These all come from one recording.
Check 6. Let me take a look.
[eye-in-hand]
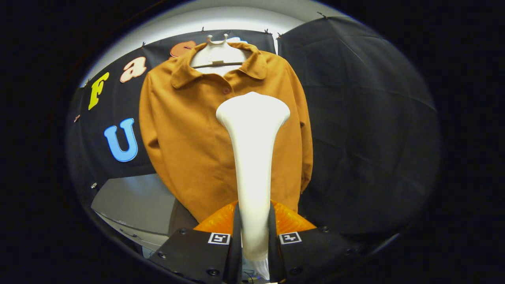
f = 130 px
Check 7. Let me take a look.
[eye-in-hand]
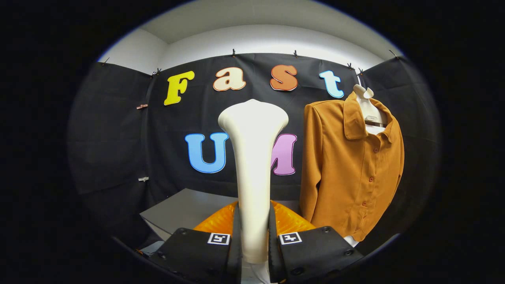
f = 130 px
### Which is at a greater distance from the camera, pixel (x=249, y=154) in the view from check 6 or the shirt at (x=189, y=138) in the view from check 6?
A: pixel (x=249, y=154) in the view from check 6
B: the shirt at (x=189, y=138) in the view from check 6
B

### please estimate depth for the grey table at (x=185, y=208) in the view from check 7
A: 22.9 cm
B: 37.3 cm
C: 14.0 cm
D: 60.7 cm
B

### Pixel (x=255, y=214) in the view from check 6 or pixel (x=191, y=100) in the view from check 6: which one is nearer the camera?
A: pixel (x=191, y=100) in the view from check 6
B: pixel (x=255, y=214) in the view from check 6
B

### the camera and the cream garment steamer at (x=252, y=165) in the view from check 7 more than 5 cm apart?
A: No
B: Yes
B

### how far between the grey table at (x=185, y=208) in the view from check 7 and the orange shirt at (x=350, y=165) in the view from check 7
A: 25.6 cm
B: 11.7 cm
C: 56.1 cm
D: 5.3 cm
C

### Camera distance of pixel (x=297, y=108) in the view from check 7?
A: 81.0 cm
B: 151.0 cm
A

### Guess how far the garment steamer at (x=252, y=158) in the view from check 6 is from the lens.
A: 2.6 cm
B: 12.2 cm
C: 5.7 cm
B

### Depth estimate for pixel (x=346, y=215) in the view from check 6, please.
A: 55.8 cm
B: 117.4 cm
A

